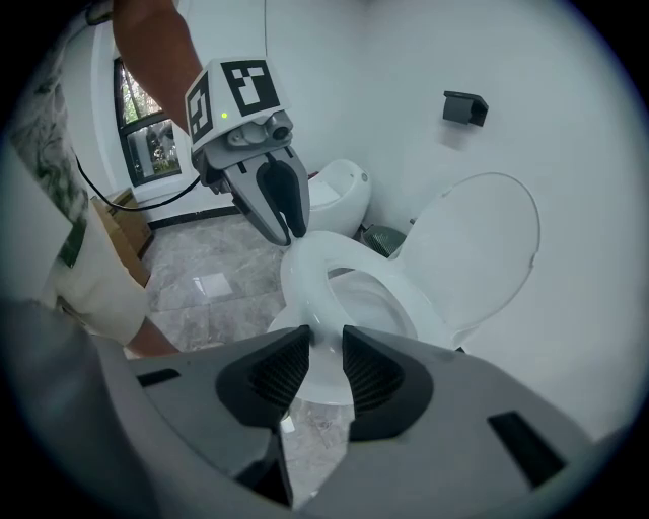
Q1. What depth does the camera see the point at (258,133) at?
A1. about 131 millimeters

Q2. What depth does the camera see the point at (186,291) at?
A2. about 803 millimeters

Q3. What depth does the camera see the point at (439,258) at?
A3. about 410 millimeters

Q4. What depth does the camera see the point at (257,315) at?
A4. about 789 millimeters

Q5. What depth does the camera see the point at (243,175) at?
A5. about 137 millimeters

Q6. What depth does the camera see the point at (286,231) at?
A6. about 169 millimeters

